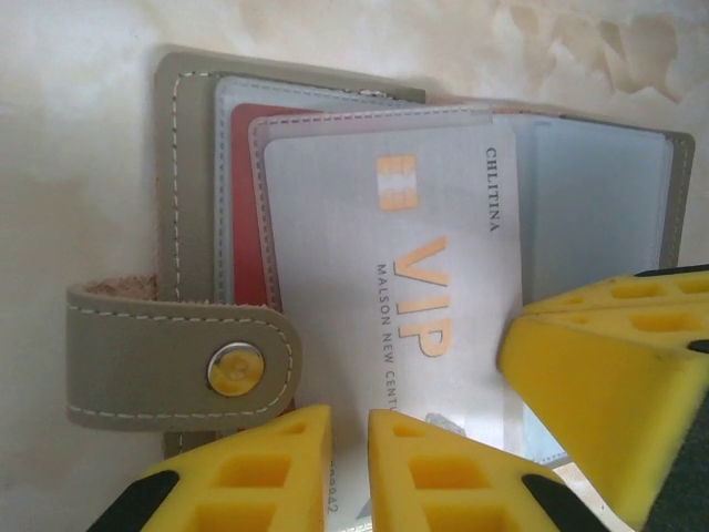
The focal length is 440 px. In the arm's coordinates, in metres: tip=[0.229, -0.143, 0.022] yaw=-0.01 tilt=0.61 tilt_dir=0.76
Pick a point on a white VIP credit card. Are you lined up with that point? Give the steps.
White VIP credit card: pixel (388, 278)
Where the gripper would land if it went straight down: (346, 425)
Offset right in the image ≈ 0.008 m
Offset up in the image ≈ 0.032 m
Image right, in the arm's axes = (cos(yaw), sin(yaw)) = (cos(-0.01), sin(-0.01)) = (1.000, -0.010)
Image up, in the arm's axes = (-sin(yaw), cos(yaw)) = (0.010, 1.000)
Move = offset right × image right + offset up × image up = 0.008 × (1.000, -0.010) + 0.032 × (0.010, 1.000) = (0.008, 0.032) m
Goal = tip + move = (0.229, -0.143) + (0.008, 0.032) = (0.237, -0.111) m
Distance to move = √(0.008² + 0.032²) = 0.033 m
Lined up (within 0.02 m)? 0.033 ≥ 0.02, so no
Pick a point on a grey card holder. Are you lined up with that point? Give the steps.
Grey card holder: pixel (183, 166)
Where the gripper would land if it went straight down: (346, 425)
Offset right in the image ≈ -0.033 m
Offset up in the image ≈ 0.055 m
Image right, in the arm's axes = (cos(yaw), sin(yaw)) = (cos(-0.01), sin(-0.01)) = (1.000, -0.010)
Image up, in the arm's axes = (-sin(yaw), cos(yaw)) = (0.010, 1.000)
Move = offset right × image right + offset up × image up = -0.033 × (1.000, -0.010) + 0.055 × (0.010, 1.000) = (-0.032, 0.055) m
Goal = tip + move = (0.229, -0.143) + (-0.032, 0.055) = (0.197, -0.088) m
Distance to move = √((-0.032)² + 0.055²) = 0.064 m
Lined up (within 0.02 m)? 0.064 ≥ 0.02, so no
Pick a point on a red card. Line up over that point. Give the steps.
Red card: pixel (245, 212)
Where the gripper would land if it went straight down: (346, 425)
Offset right in the image ≈ -0.021 m
Offset up in the image ≈ 0.046 m
Image right, in the arm's axes = (cos(yaw), sin(yaw)) = (cos(-0.01), sin(-0.01)) = (1.000, -0.010)
Image up, in the arm's axes = (-sin(yaw), cos(yaw)) = (0.010, 1.000)
Move = offset right × image right + offset up × image up = -0.021 × (1.000, -0.010) + 0.046 × (0.010, 1.000) = (-0.021, 0.046) m
Goal = tip + move = (0.229, -0.143) + (-0.021, 0.046) = (0.208, -0.097) m
Distance to move = √((-0.021)² + 0.046²) = 0.051 m
Lined up before the move (within 0.02 m)? 0.051 ≥ 0.02, so no
